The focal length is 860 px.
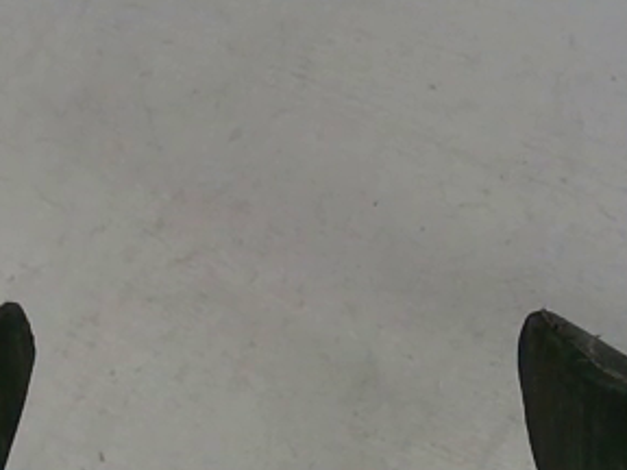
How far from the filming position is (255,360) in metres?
0.34

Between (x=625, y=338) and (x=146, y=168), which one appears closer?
(x=625, y=338)

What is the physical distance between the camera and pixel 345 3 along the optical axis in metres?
0.41

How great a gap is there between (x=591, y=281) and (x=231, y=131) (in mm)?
171

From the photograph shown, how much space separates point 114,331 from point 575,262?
0.628 feet

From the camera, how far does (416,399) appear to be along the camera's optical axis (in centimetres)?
32.5

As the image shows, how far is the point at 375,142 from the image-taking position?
0.38 m

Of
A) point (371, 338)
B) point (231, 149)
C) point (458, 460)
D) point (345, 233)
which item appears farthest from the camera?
point (231, 149)

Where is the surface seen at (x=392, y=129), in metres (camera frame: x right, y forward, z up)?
(0.035, 0.378, 0.047)

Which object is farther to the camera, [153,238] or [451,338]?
[153,238]

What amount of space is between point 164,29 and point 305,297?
16.5 centimetres

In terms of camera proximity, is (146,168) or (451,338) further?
(146,168)

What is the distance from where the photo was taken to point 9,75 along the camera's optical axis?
43.1cm

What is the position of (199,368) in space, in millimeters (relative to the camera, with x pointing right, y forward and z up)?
(-46, 345, -54)

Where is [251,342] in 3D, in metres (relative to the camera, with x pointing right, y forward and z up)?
(-0.025, 0.347, -0.044)

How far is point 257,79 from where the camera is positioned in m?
0.40

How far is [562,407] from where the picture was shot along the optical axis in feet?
0.42

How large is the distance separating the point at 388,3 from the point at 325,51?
0.04m

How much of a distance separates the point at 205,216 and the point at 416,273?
0.317 feet

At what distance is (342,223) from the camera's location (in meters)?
0.36

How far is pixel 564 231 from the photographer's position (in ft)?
1.13

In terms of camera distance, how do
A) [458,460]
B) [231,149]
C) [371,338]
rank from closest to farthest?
[458,460] < [371,338] < [231,149]

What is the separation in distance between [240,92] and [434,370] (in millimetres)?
161
